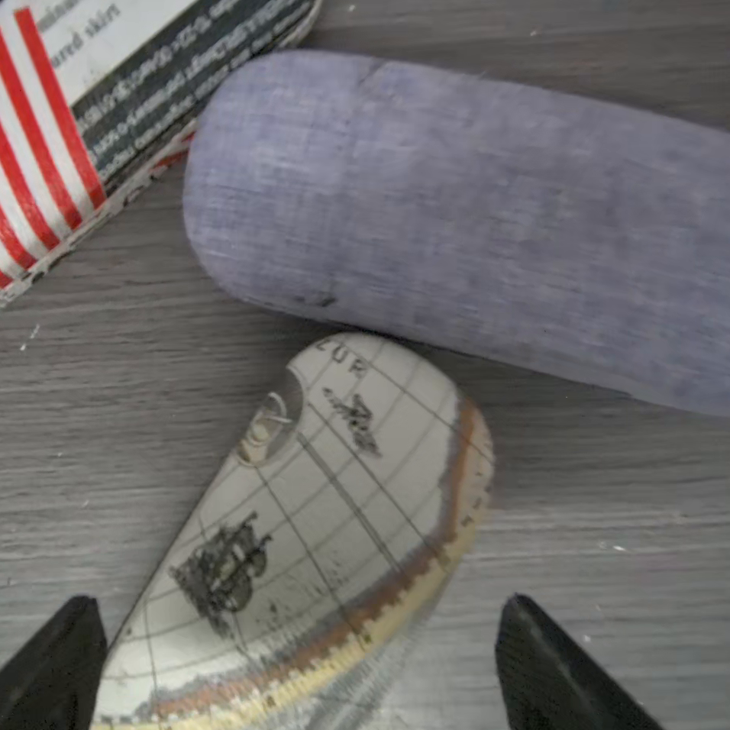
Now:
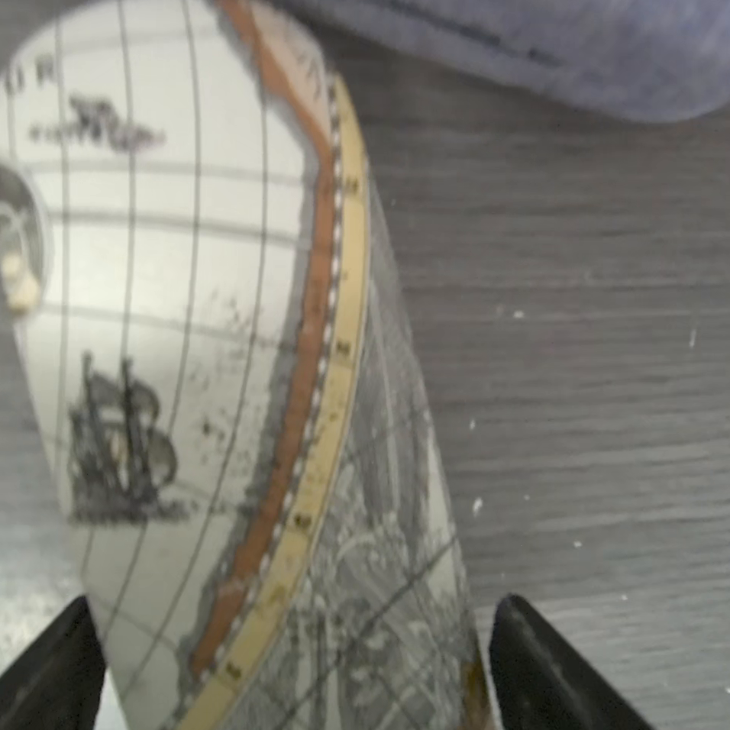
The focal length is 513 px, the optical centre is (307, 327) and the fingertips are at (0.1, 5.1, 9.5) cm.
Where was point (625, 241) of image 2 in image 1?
[708, 485]
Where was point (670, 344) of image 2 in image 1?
out of view
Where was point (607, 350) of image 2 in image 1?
[701, 576]
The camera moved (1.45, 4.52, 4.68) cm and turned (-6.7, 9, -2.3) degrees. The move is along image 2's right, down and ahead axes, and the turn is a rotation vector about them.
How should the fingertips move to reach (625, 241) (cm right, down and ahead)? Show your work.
Match in image 1: (708, 485)
Lens distortion: small, but non-square pixels can throw off triangulation
Estimated depth ≈ 11.5 cm
Right of the camera = (x - centre x) × depth / focal length = (625 - 307) × 11.5 / 513 = 7.1 cm
Down from the camera = (y - centre y) × depth / focal length = (241 - 327) × 11.5 / 513 = -1.9 cm
From the fingertips = (right, down, depth) - fingertips = (7.1, -1.9, 11.5) - (0.1, 5.1, 9.5) = (7.0, -7.0, 2.0) cm
Between the fingers? no
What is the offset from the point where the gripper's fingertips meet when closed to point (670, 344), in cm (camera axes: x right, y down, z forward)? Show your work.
Match in image 1: out of view, so can't triangulate
Estimated depth ≈ 11.7 cm
Right of the camera = (x - centre x) × depth / focal length = (670 - 307) × 11.7 / 513 = 8.3 cm
Down from the camera = (y - centre y) × depth / focal length = (344 - 327) × 11.7 / 513 = 0.4 cm
From the fingertips = (right, down, depth) - fingertips = (8.3, 0.4, 11.7) - (0.1, 5.1, 9.5) = (8.2, -4.7, 2.2) cm
Between the fingers? no
